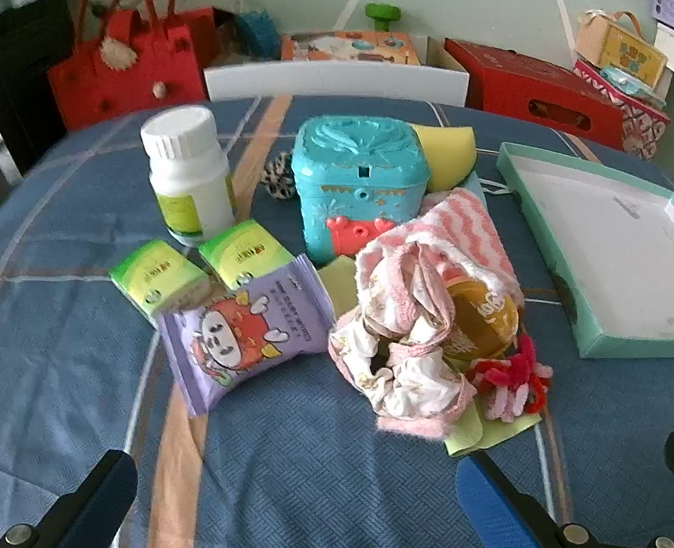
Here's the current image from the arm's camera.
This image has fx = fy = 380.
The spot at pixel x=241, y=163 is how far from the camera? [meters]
~0.361 meters

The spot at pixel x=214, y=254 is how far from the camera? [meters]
~0.246 meters

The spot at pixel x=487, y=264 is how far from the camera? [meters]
~0.208 meters

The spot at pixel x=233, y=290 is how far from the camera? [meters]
~0.212 meters

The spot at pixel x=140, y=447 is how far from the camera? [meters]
~0.173 meters

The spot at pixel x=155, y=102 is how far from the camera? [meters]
~0.546 meters

